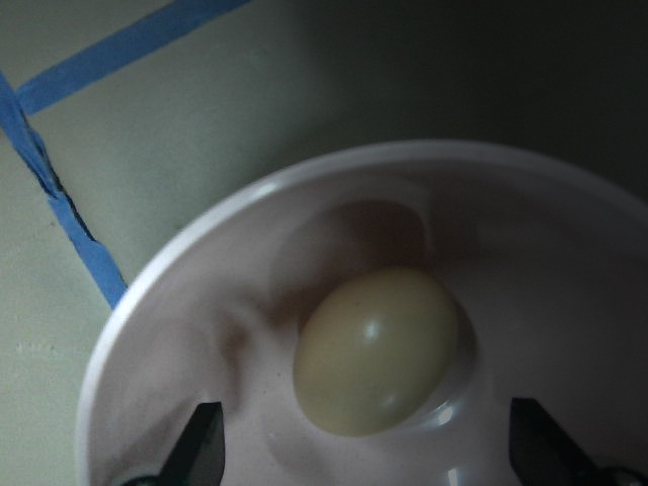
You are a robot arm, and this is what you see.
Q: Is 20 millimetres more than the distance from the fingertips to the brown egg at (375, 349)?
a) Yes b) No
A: b)
